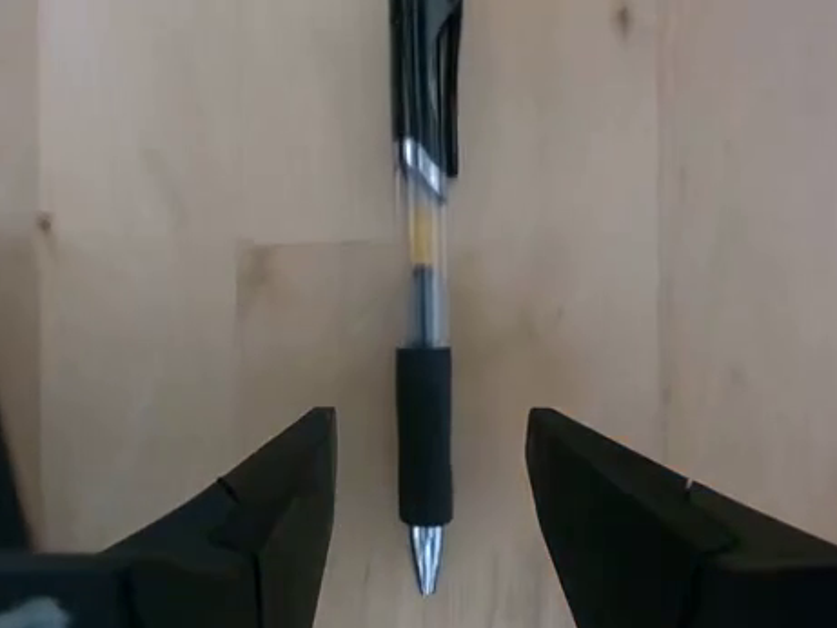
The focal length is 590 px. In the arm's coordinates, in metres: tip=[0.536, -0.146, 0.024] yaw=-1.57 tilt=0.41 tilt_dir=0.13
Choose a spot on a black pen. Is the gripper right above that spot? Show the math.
Black pen: pixel (423, 311)
Where the gripper would land: (426, 421)
Offset right in the picture ≈ -0.001 m
Offset up in the picture ≈ 0.024 m
Picture right, in the arm's axes = (cos(yaw), sin(yaw)) = (cos(-1.57), sin(-1.57)) = (0.001, -1.000)
Picture up, in the arm's axes = (-sin(yaw), cos(yaw)) = (1.000, 0.001)
Move = offset right * picture right + offset up * picture up = -0.001 * (0.001, -1.000) + 0.024 * (1.000, 0.001) = (0.024, 0.001) m
Goal = tip + move = (0.536, -0.146) + (0.024, 0.001) = (0.560, -0.145) m
Distance to move = sqrt(0.024^2 + 0.001^2) = 0.024 m
Lined up (within 0.02 m)? 0.024 >= 0.02, so no
